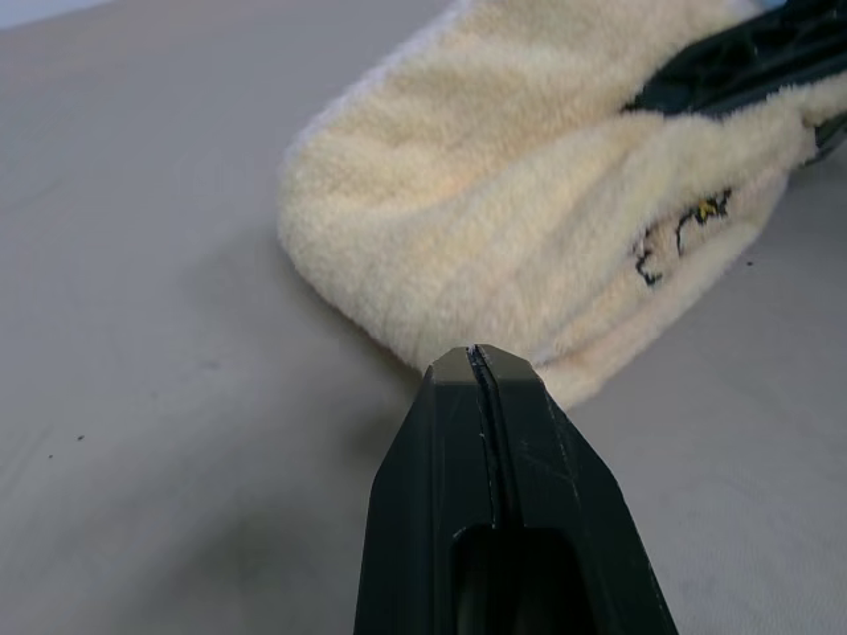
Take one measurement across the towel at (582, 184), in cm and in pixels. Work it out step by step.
True size: about 12.0 cm
Endpoints: (426, 28), (696, 298)
Size in the image = sqrt((696 - 426)^2 + (298 - 28)^2) = 382 px
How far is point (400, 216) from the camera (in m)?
0.143
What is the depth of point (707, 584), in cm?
12.0
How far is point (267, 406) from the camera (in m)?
0.157
